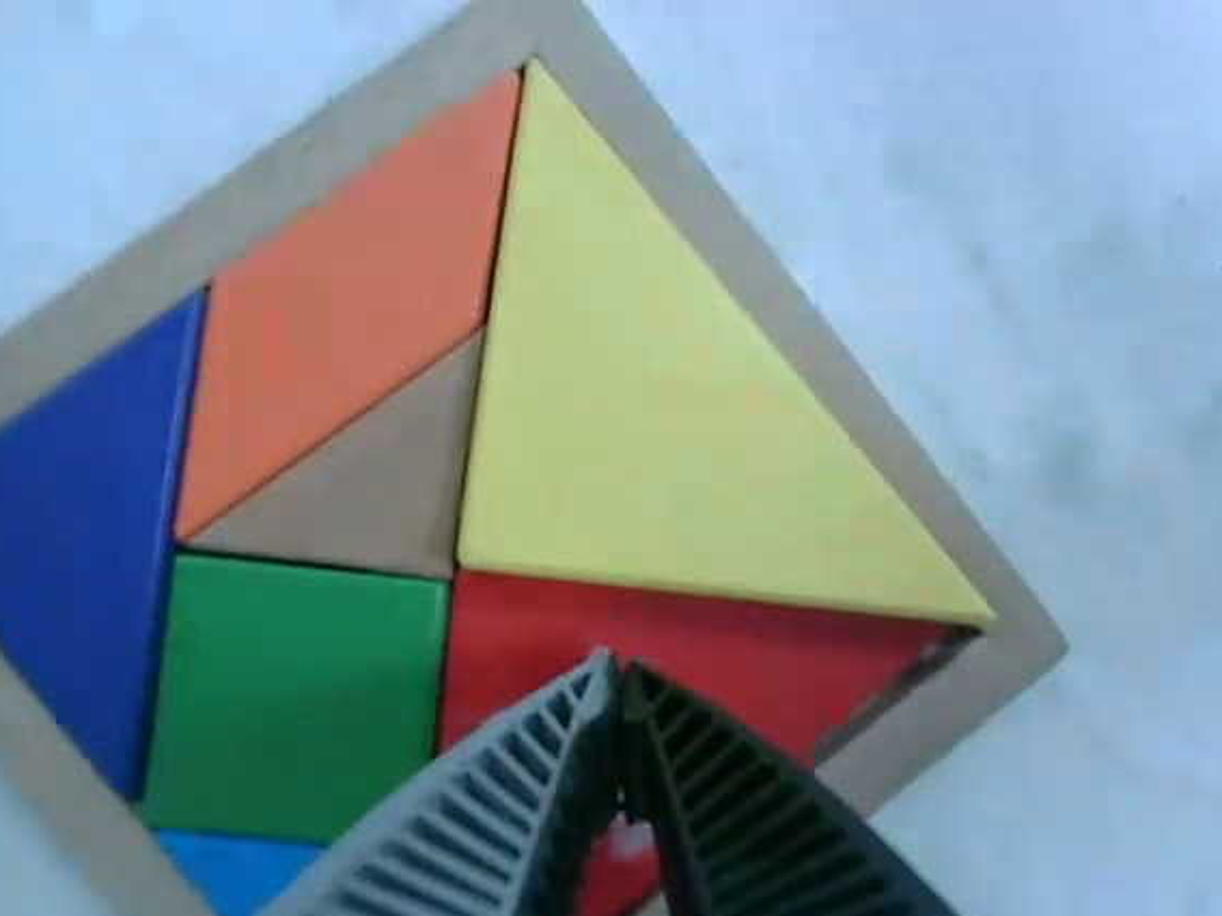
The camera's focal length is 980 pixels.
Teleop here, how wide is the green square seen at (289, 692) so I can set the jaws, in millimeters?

36 mm

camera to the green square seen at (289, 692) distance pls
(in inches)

5.0 in

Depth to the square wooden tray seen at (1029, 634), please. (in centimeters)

13.3 cm

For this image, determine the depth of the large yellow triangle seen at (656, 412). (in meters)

0.129 m

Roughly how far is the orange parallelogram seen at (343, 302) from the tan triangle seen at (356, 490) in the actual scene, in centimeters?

2.4 cm

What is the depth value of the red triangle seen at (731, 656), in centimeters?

13.1 cm

